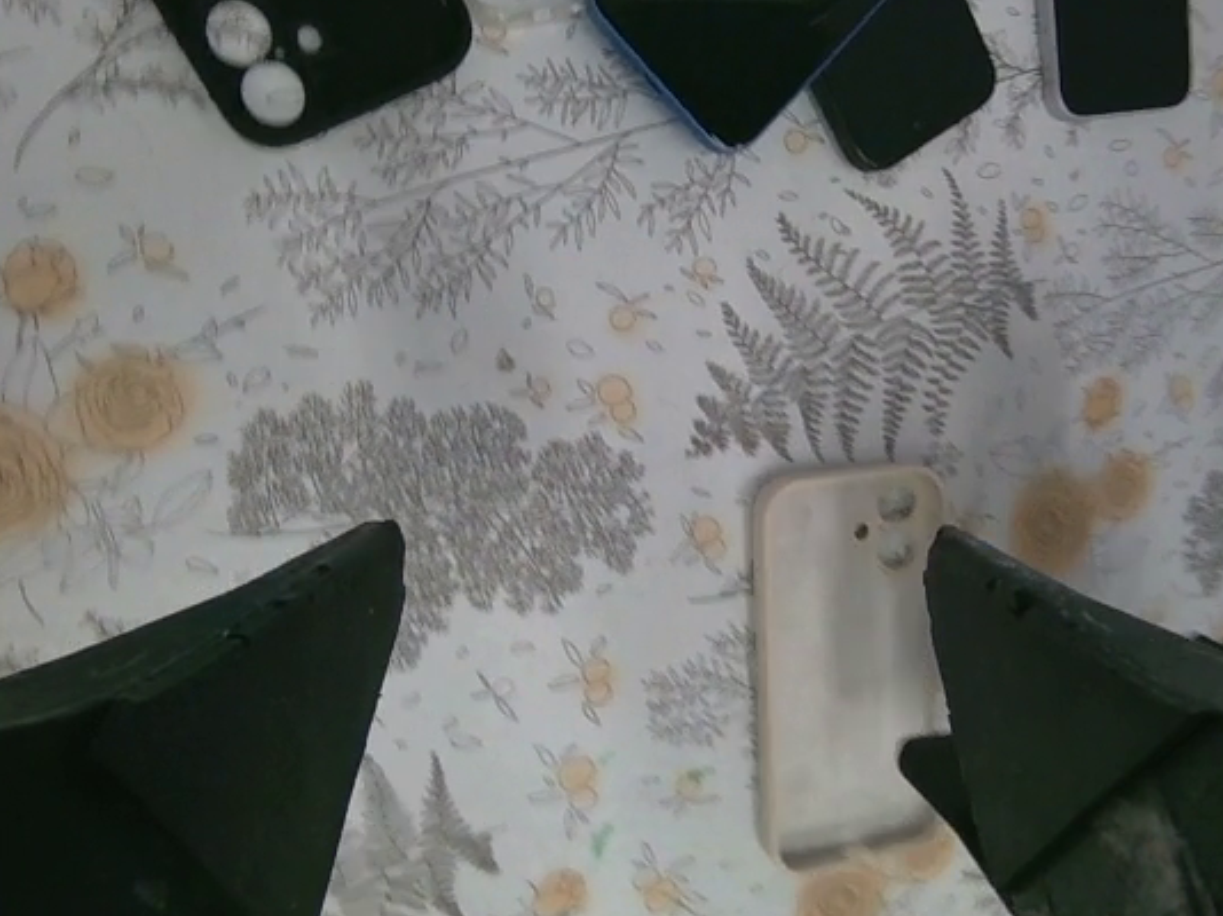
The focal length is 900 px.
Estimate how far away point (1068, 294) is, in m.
0.359
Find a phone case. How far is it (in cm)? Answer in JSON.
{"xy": [841, 537], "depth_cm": 33.4}
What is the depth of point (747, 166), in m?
0.305
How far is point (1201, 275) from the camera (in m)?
0.383
